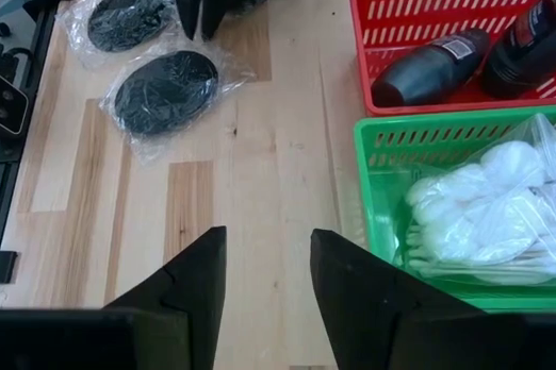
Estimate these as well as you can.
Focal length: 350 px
How much up or down, in tool terms, separates the jaws' aim from the red tray located at (404, 15)? A rough figure will do.
up by 3 inches
How much up or down, in tool terms, separates the jaws' aim from the dark bottle located at (535, 49)? A rough figure will do.
up by 2 inches
Is 10 inches more than the distance from the fingertips to the adjoining green basket located at (404, 141)?
yes
How far apart sideways are the gripper tips and the red tray located at (404, 15), and in what direction? A rough figure will do.
right by 5 inches
Exercise: find the lateral displacement from the fingertips to the dark bottle located at (535, 49). A rough figure will do.
right by 7 inches
